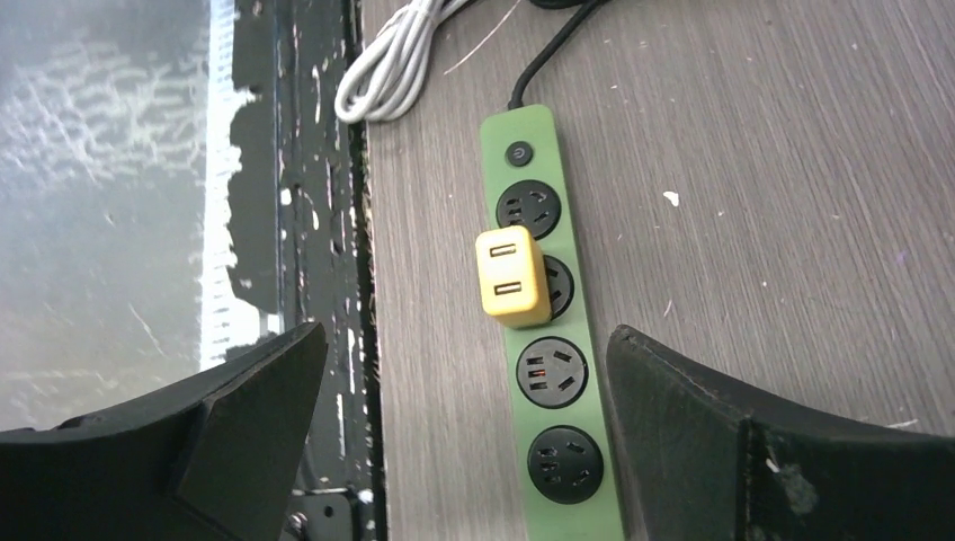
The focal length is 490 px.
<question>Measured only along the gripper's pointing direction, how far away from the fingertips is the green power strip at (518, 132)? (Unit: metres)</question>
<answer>It's 0.166 meters.</answer>
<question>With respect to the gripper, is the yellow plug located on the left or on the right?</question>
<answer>Right, as far as I can tell.</answer>
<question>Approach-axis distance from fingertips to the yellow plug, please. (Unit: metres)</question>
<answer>0.057 meters ahead.</answer>
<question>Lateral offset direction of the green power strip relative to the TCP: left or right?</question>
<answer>My answer: right.</answer>
